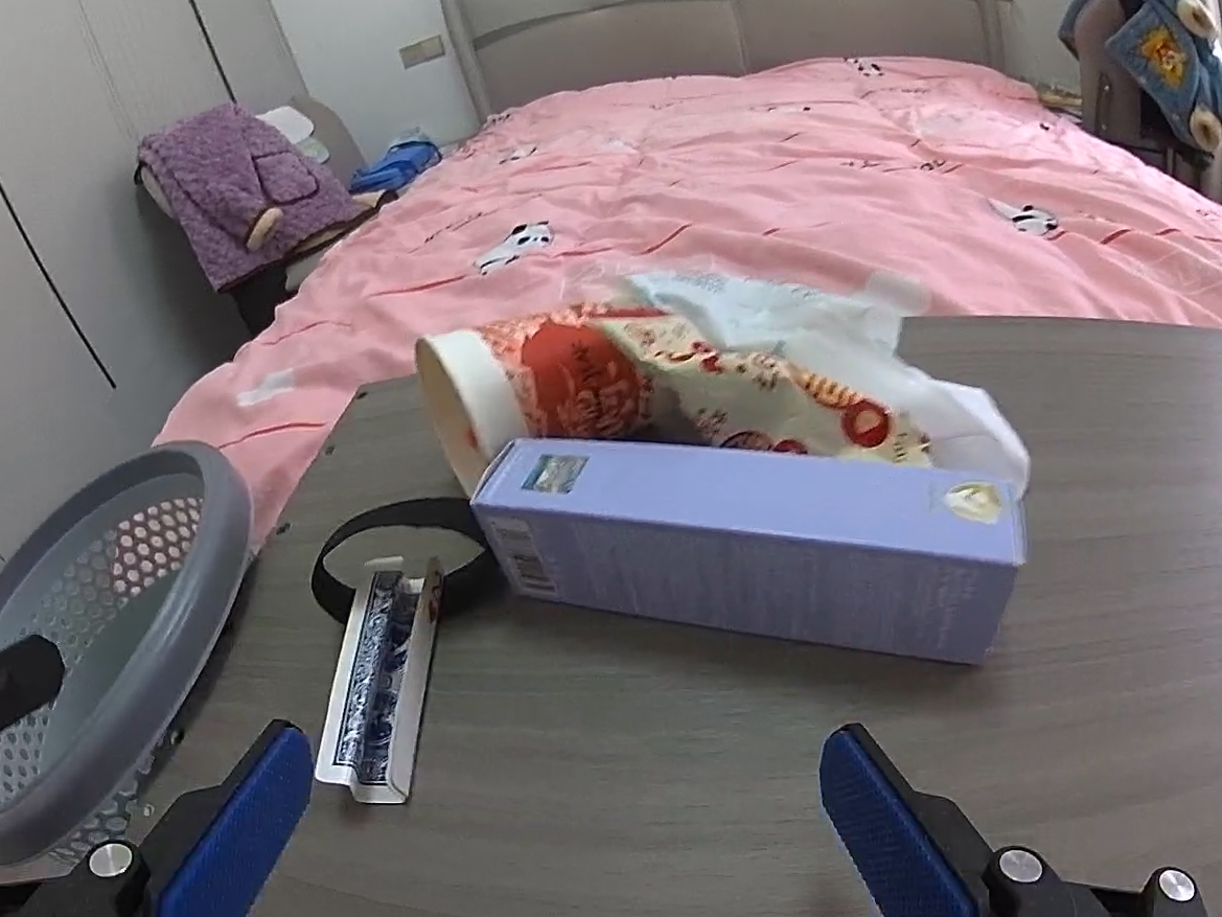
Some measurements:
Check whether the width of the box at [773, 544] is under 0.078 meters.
yep
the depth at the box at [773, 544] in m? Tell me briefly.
Estimated at 0.151 meters.
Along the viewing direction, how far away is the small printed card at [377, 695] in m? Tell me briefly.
0.186 meters.
